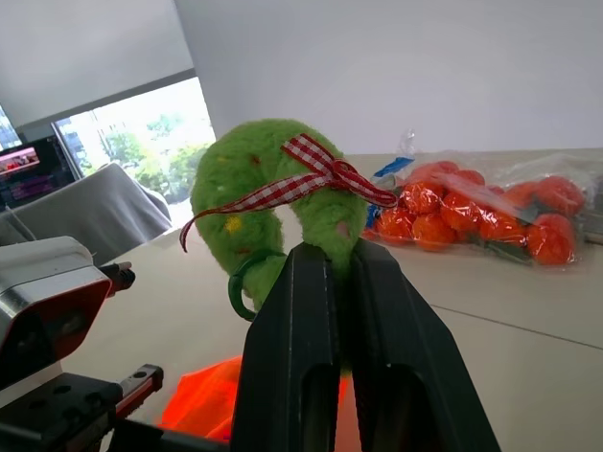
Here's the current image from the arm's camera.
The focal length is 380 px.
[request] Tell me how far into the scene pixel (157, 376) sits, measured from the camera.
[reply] About 0.196 meters
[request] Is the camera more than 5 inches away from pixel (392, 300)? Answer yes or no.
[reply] No
